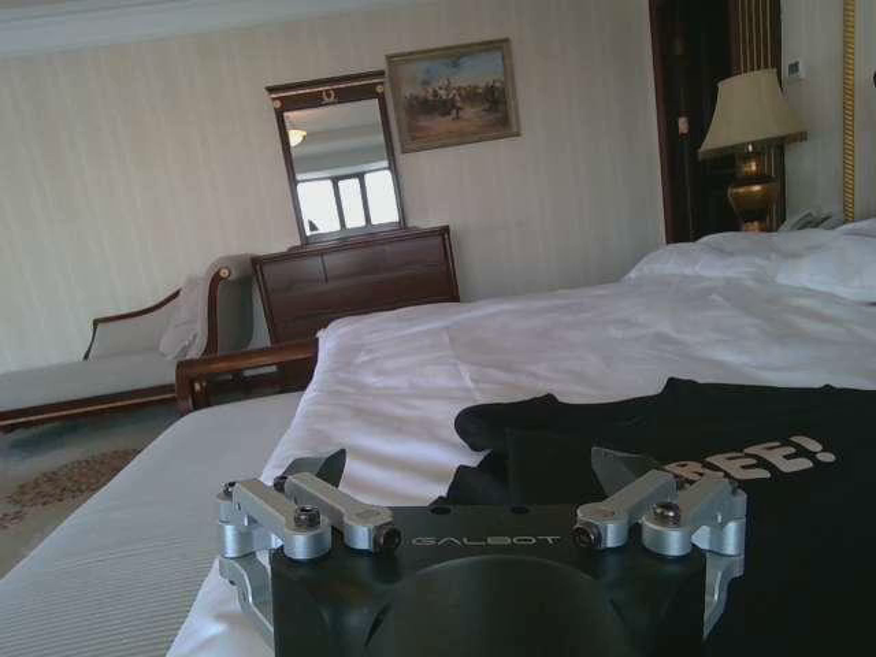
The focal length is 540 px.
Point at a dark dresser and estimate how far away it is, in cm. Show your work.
Position in the image: (315, 284)
Edges: (263, 302), (451, 255)
Size in the image = sqrt((451 - 263)^2 + (302 - 255)^2) = 194 px
Real size ≈ 112.6 cm
Depth = focal length * real size / size in the image = 540 * 112.6 / 194 = 313.4 cm
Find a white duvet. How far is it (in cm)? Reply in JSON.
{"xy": [728, 308], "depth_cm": 101.1}
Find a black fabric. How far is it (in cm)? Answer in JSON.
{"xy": [804, 587], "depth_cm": 33.4}
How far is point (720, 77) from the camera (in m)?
3.37
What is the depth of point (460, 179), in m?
3.57
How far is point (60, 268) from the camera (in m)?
3.41
